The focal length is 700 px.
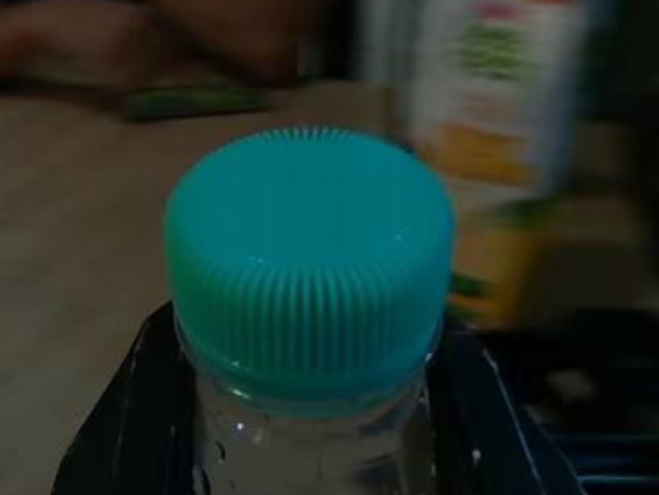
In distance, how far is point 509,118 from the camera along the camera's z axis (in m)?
0.353

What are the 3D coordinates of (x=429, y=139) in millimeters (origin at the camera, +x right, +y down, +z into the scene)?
(52, -58, 388)

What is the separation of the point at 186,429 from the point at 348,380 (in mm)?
20

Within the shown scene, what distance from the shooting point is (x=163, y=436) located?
0.072 meters

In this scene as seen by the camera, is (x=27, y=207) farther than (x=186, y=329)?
Yes

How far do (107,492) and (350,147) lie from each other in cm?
4.3

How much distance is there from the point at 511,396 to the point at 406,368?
0.016 metres

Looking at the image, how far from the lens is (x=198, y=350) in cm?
7.1

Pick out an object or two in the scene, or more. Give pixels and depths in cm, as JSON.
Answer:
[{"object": "teal cap", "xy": [310, 256], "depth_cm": 6.5}]

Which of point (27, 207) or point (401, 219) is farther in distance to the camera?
point (27, 207)

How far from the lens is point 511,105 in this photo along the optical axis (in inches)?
13.79

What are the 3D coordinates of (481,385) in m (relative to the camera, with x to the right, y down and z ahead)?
(0.016, 0.015, 0.082)

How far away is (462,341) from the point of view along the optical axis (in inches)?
3.41

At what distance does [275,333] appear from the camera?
6.4cm

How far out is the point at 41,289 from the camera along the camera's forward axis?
1.367 ft

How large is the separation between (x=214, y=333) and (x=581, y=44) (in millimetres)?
304

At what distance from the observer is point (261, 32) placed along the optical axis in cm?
82.4

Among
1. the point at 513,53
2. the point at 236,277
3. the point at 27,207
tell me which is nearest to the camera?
the point at 236,277
